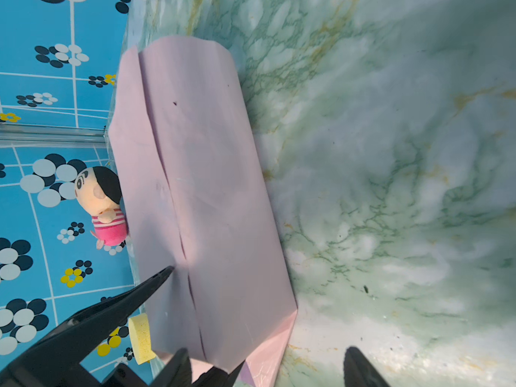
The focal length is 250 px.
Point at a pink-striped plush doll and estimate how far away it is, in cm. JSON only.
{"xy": [97, 186], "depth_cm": 55.6}
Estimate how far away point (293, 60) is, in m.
0.16
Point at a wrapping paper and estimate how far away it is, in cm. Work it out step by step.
Location: (199, 215)
Edges: (165, 37), (233, 369)
Apparent size = √((233 - 165)² + (369 - 37)²) = 339 px
Real size ≈ 20.3 cm
Distance = focal length × real size / apparent size = 250 × 20.3 / 339 = 15.0 cm
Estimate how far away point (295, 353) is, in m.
0.19
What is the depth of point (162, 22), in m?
0.30
